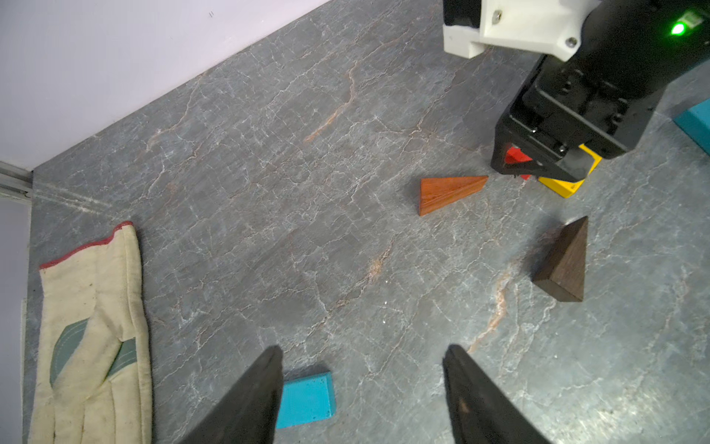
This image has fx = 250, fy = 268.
Input: From where this photo was taken, how far away is the teal bar seen at x=306, y=400?
Output: 212 millimetres
Input: Relative to the camera, is pixel x=486, y=261 farther off than pixel x=388, y=162? Answer yes or no.
Output: no
Input: Which is nearer in depth, pixel x=496, y=220 or pixel x=259, y=195?
Output: pixel x=496, y=220
Input: Estimate how far from the lens pixel x=205, y=245 is.
Output: 290 millimetres
Input: Range to pixel x=479, y=167?
Output: 258 millimetres
Input: How far do you reckon the teal bar seen at x=306, y=400 is from pixel x=486, y=261?
Output: 196 millimetres
Input: For this image, is pixel x=306, y=311 less than 100 millimetres away from the camera? Answer yes or no.
Output: no
Input: what's the real distance pixel x=479, y=167 to pixel x=306, y=311
Output: 223 millimetres
